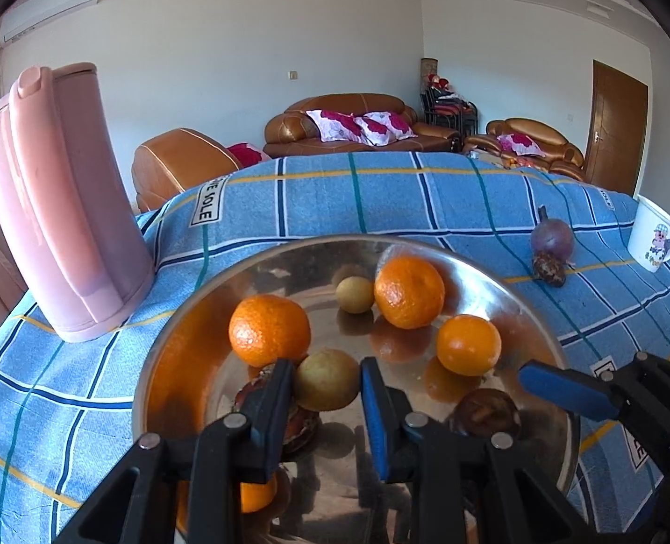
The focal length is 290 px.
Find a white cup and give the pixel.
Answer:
[653, 239]

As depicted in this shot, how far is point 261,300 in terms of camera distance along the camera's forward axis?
0.151 m

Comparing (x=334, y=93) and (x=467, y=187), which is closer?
(x=467, y=187)

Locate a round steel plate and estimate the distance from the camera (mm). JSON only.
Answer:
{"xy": [185, 330], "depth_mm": 150}

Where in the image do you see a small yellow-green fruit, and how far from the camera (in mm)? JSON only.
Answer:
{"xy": [355, 293], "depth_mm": 192}

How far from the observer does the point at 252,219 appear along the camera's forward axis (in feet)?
0.889

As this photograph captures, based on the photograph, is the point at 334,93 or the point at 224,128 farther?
the point at 334,93

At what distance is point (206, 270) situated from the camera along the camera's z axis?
0.808 ft

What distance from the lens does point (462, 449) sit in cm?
6.6

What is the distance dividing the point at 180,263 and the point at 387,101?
344.5 cm

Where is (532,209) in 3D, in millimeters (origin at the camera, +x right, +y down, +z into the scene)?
(257, -87, 303)

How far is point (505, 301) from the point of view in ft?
0.536

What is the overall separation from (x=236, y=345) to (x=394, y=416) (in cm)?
9.4

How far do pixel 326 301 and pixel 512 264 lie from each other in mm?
191

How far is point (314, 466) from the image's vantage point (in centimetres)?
11.6

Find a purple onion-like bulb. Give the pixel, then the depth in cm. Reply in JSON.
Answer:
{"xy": [551, 239], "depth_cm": 22.6}

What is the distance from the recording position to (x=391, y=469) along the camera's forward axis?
61 mm

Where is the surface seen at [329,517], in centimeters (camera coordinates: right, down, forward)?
(-0.2, 11.0, 9.4)

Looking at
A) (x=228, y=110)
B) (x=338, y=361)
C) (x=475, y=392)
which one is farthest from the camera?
(x=228, y=110)

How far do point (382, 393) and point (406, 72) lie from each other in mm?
4416

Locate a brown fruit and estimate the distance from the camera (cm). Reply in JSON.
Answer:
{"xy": [549, 269], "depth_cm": 20.6}

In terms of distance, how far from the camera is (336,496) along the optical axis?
0.338ft

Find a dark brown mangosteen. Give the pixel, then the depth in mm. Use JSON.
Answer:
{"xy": [486, 411], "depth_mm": 112}
